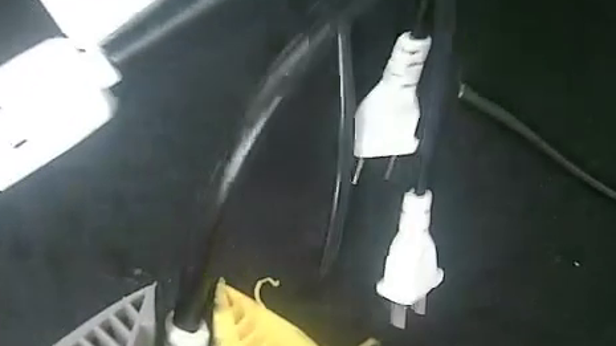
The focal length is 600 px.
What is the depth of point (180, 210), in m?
0.220
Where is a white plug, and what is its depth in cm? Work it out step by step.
Position in the image: (387, 112)
Edges: (361, 104), (418, 111)
Size in pixels = √((418 - 361)² + (111 - 104)²) = 57 px
Real size ≈ 1.8 cm
Depth = focal length · real size / size in pixels = 600 · 1.8 / 57 = 18.9 cm
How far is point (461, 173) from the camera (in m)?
0.208
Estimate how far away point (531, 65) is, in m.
0.194
